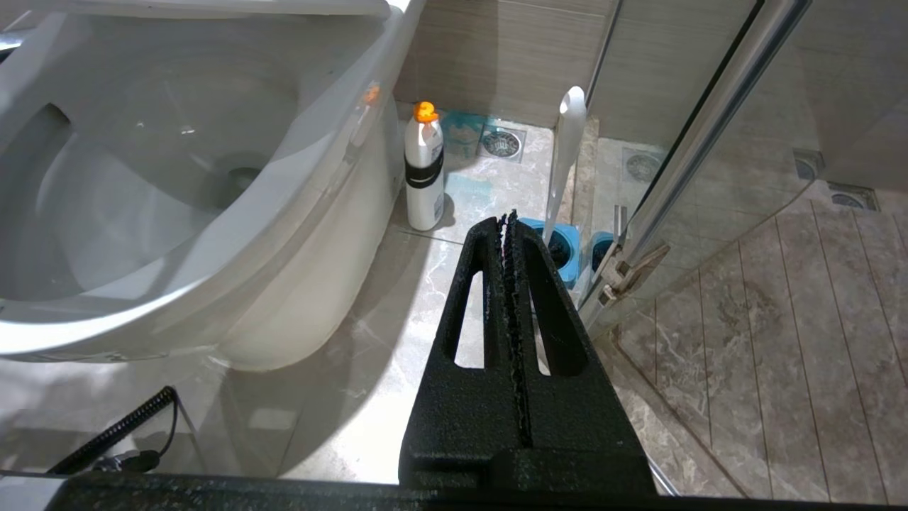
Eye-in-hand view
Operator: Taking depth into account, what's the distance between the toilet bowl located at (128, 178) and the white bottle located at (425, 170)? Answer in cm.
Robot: About 37.8 centimetres
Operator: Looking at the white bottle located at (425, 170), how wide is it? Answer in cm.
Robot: About 5.8 centimetres
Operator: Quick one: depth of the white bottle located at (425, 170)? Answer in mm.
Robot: About 688 millimetres
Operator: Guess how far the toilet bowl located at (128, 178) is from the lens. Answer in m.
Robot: About 0.555 metres
